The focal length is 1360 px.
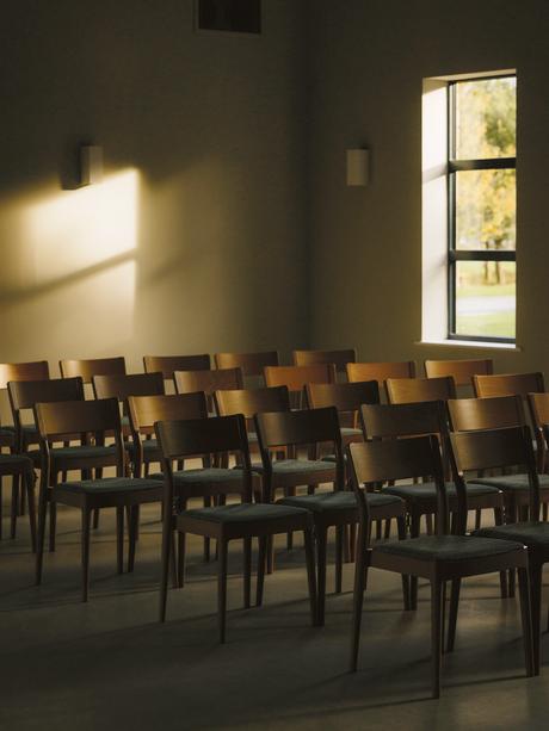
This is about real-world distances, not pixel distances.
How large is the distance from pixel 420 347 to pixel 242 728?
652 cm

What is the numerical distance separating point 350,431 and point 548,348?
2.19m

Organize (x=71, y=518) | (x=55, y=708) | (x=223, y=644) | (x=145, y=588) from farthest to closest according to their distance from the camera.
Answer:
(x=71, y=518), (x=145, y=588), (x=223, y=644), (x=55, y=708)

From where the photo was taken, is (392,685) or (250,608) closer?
(392,685)

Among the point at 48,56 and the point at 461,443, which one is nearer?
the point at 461,443

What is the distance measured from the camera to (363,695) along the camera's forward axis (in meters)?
4.57

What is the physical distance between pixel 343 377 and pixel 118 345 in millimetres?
1793

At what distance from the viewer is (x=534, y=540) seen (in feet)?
16.5

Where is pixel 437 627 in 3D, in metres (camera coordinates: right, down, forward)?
(0.55, 0.89, 4.60)

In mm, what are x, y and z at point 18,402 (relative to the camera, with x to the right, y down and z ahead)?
(-1430, 207, 7598)

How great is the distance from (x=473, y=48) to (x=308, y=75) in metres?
1.76

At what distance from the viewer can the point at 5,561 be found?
22.5 feet

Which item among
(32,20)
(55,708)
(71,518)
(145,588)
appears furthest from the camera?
(32,20)

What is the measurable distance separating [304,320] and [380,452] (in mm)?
6250

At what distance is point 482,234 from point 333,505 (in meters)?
5.04

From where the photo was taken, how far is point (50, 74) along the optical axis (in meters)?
9.98

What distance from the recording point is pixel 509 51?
9.65 metres

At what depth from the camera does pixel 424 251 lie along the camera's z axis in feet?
34.4

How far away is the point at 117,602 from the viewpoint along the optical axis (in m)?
5.95

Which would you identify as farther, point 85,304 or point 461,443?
point 85,304

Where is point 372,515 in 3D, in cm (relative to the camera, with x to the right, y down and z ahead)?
(42, 64, 579)

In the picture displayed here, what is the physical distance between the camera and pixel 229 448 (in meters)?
6.01

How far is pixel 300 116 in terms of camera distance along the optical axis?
11266 mm
